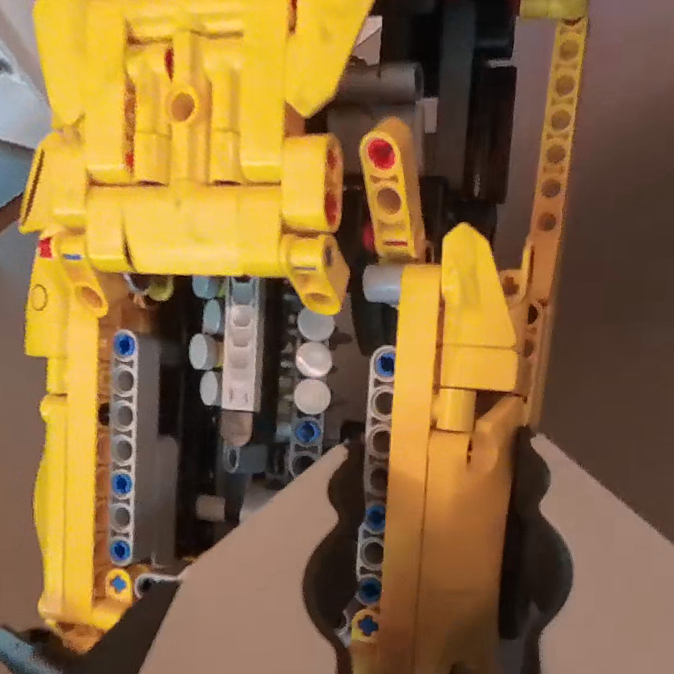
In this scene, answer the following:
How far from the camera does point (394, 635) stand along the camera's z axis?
0.12m

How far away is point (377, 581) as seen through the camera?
0.13m

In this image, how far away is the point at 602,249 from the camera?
0.27 m

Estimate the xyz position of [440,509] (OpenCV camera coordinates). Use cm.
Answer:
(2.1, 3.5, 12.3)

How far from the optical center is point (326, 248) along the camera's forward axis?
0.12m

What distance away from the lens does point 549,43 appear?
39.3cm

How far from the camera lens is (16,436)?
286 millimetres

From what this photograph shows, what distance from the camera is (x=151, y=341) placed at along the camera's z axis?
0.525 ft

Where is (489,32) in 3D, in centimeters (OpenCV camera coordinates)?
(3.7, -6.5, 16.5)

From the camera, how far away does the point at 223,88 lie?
0.13 meters

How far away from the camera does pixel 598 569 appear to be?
3.34 inches

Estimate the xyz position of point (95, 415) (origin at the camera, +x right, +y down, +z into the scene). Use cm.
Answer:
(-5.3, 2.0, 15.9)
